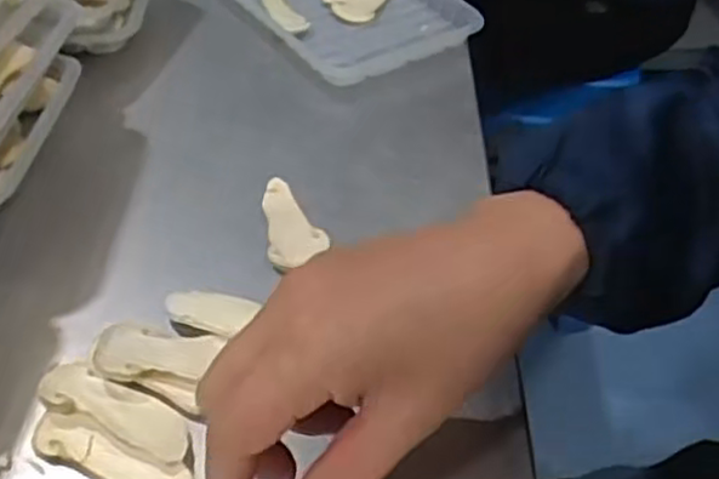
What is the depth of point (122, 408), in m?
0.322
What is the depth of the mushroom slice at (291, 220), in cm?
42.0
